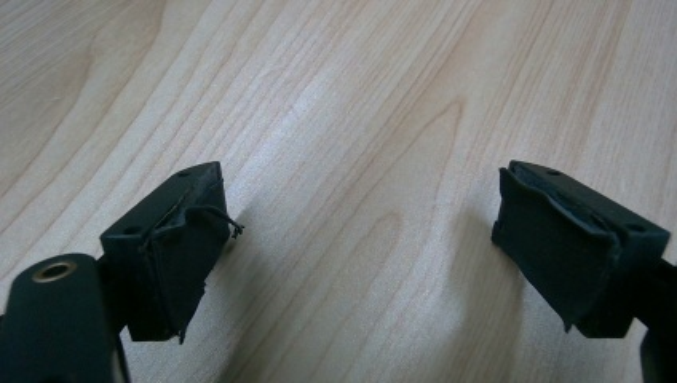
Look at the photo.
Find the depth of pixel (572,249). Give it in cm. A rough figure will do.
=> Somewhere near 7 centimetres.
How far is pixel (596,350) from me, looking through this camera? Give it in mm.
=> Roughly 88 millimetres from the viewpoint.
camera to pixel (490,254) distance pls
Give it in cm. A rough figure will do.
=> Roughly 10 centimetres.
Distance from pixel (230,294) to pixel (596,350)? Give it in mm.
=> 97 millimetres or so.
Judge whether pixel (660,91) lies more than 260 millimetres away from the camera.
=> No.
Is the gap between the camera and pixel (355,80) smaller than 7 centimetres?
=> No.
